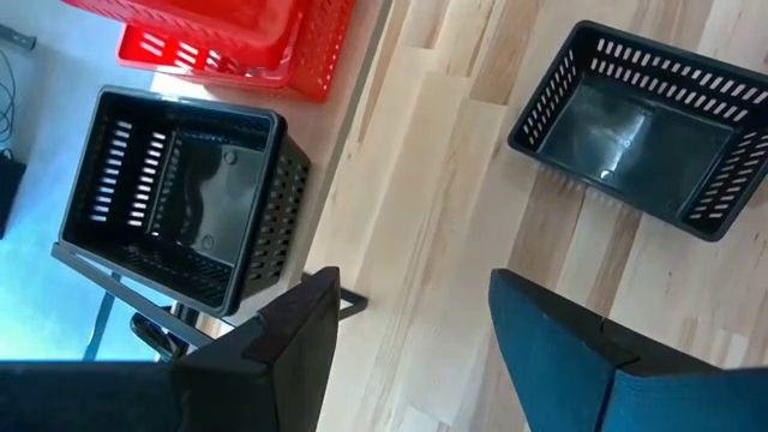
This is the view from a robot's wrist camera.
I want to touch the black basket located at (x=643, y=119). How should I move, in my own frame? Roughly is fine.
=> 204 mm right, 24 mm up and 236 mm forward
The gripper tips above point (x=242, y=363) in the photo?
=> Yes
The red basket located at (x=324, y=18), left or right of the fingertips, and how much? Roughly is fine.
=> 49 mm left
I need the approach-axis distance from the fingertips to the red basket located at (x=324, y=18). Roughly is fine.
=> 168 mm
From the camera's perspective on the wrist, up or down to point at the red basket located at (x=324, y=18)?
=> Up
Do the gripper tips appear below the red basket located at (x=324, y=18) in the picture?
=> Yes
